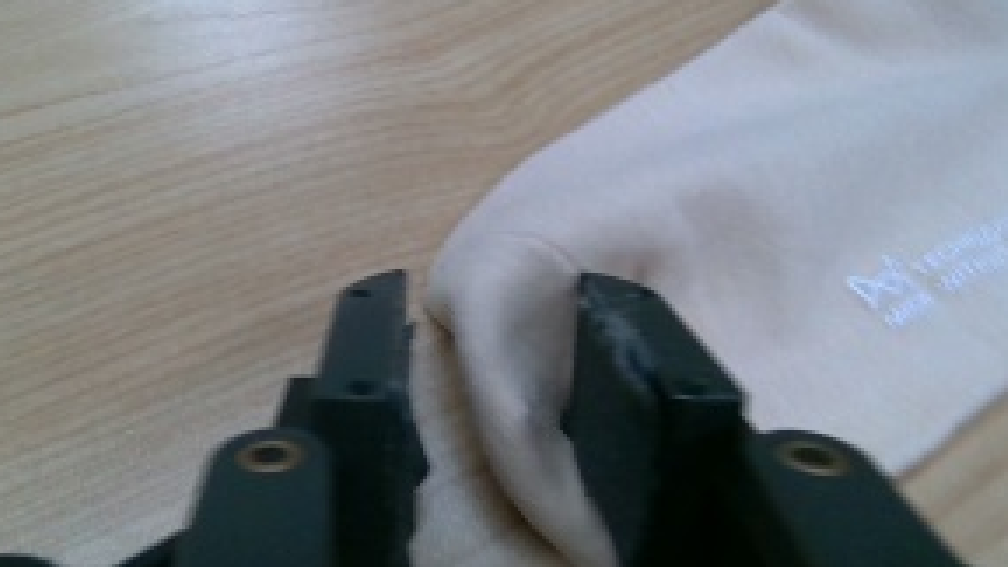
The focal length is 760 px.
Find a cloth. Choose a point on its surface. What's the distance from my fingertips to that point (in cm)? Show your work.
Where the fingertips would meet: at (481, 379), depth ≈ 11.4 cm
Cloth: at (873, 190), depth ≈ 11.6 cm
Forward = object depth - fingertip depth = 11.6 - 11.4 = 0.2 cm
Right of the fingertips ≈ 6.0 cm
Down from the fingertips ≈ -2.9 cm
Total distance = √(forward² + right² + down²) = √(0.2² + 6.0² + (-2.9)²) = 6.7 cm
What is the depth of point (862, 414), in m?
0.100
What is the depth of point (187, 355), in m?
0.114
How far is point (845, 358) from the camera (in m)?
0.102
